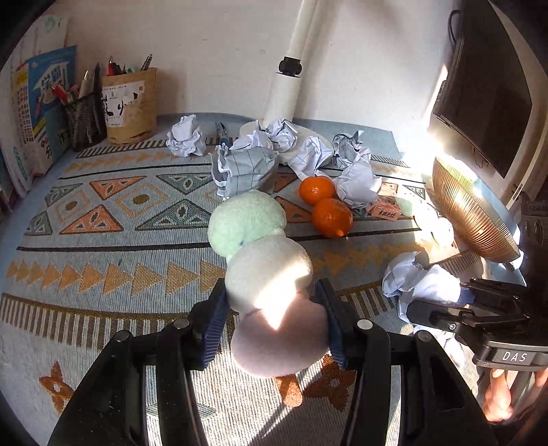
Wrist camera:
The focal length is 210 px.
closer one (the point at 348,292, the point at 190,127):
point at 348,292
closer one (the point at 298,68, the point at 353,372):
point at 353,372
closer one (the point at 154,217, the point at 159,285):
point at 159,285
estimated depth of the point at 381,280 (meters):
0.18
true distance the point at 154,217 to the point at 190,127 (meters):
0.13
